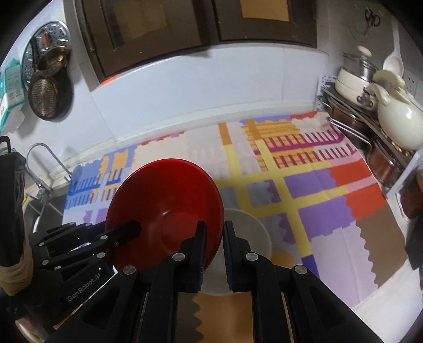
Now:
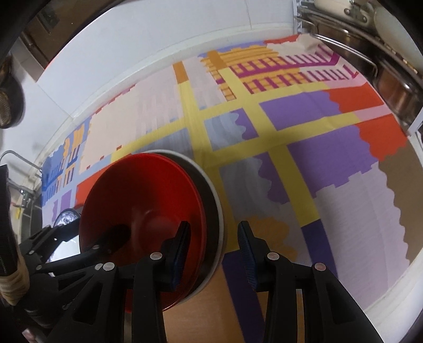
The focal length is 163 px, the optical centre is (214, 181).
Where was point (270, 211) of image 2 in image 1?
[284, 247]
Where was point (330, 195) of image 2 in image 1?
[320, 241]
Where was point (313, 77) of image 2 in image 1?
[322, 156]
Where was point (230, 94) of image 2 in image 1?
[264, 166]
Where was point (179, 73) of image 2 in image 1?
[223, 134]
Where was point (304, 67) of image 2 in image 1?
[317, 146]
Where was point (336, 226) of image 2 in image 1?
[322, 259]
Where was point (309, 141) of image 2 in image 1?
[311, 207]
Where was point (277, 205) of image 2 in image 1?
[288, 245]
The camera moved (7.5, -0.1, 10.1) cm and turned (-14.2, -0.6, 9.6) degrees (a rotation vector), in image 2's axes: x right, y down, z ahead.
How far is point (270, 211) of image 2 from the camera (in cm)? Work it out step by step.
Match in image 1: (284, 247)
Lens distortion: too large to triangulate
Estimated depth ≈ 15.1 cm
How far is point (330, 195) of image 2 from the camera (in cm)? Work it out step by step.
Match in image 1: (320, 241)
Lens distortion: too large to triangulate
Estimated depth ≈ 13.9 cm
